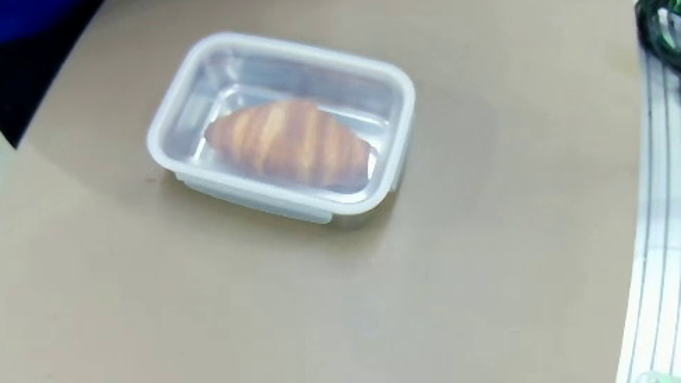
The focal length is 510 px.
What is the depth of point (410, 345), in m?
0.382
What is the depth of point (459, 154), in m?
0.423
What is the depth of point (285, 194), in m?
0.361
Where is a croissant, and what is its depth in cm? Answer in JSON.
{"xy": [292, 141], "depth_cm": 39.1}
